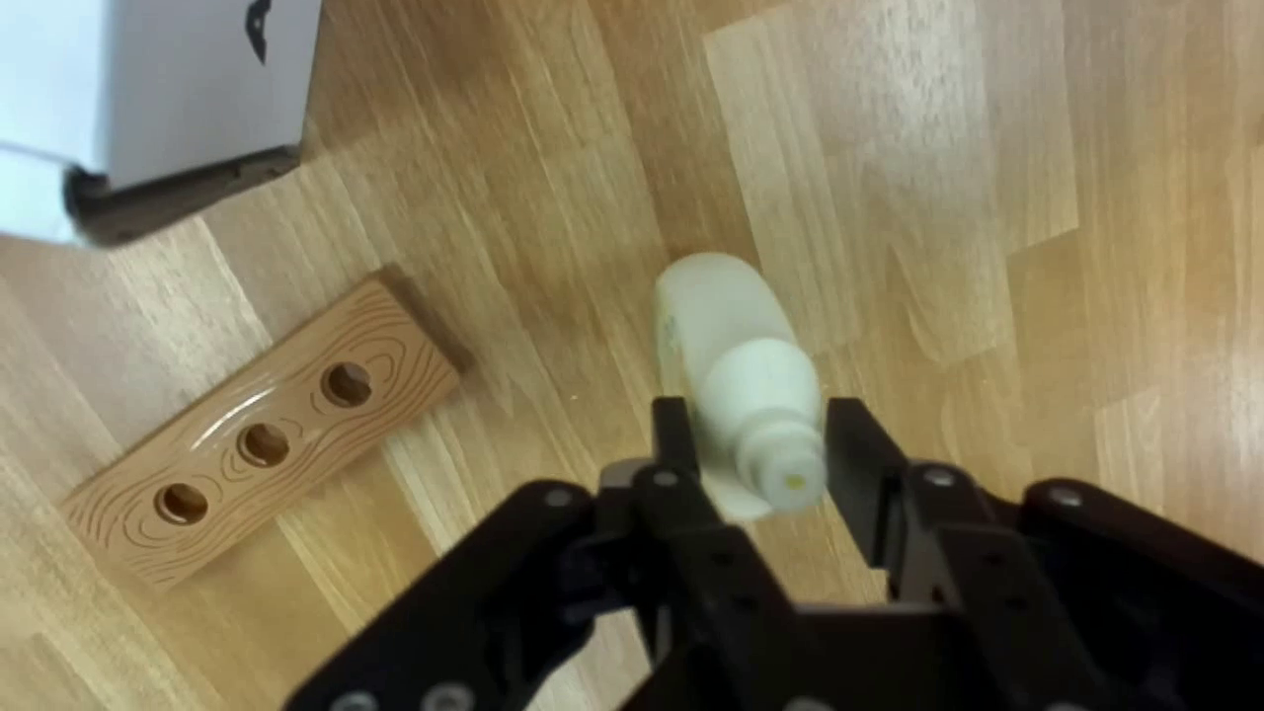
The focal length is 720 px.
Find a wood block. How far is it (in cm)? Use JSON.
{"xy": [304, 415], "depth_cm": 20.4}
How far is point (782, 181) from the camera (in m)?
0.212
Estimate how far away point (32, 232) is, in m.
0.092
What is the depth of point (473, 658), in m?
0.088
